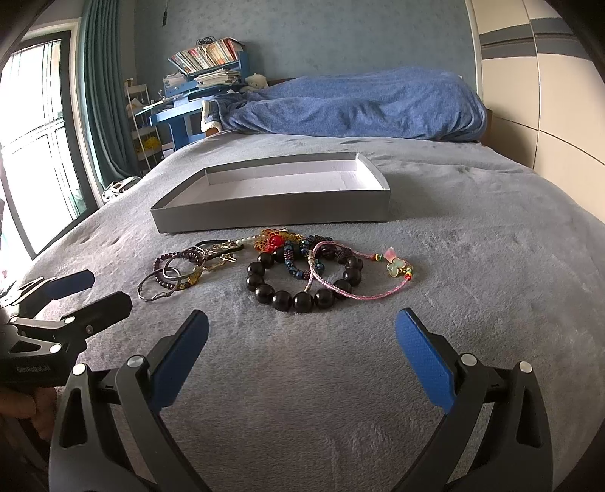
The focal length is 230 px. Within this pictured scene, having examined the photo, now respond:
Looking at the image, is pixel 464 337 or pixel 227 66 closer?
pixel 464 337

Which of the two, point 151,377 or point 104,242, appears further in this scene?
point 104,242

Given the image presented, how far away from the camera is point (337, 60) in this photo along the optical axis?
4.401ft

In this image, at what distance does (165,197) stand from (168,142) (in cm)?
212.9

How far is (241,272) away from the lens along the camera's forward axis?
0.648ft

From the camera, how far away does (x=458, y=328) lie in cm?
12.2

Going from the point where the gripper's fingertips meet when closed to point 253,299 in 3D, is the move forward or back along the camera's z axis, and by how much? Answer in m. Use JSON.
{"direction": "forward", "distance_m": 0.040}

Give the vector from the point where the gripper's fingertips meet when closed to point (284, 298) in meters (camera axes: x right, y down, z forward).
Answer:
(-0.011, -0.003, 0.028)

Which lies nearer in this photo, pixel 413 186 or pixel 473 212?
pixel 473 212

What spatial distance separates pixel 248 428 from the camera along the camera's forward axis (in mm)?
88

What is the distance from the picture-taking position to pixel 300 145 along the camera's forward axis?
666mm

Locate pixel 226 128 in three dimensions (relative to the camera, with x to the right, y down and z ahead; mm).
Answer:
(-366, -597, 1015)

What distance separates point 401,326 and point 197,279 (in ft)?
0.56

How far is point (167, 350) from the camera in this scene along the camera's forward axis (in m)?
0.07

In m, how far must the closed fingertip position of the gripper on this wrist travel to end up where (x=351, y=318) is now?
0.04

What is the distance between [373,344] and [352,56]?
1.96 m

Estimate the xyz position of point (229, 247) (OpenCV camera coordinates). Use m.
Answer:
(-0.069, -0.001, 0.223)

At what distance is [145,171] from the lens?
1823 millimetres

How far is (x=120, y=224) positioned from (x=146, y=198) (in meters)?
0.10

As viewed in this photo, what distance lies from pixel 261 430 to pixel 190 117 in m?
2.38

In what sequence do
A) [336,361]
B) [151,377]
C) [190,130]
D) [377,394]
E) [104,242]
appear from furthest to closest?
[190,130] → [104,242] → [336,361] → [377,394] → [151,377]

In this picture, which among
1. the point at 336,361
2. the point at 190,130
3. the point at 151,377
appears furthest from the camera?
the point at 190,130

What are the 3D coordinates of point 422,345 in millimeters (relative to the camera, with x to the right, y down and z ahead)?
(50, 39, 79)

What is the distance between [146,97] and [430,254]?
2.62 m

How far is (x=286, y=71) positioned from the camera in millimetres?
1449

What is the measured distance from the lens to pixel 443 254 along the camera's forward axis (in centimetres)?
19.1

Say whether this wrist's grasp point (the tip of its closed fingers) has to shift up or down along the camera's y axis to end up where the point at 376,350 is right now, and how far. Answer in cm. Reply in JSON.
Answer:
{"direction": "down", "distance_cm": 2.3}
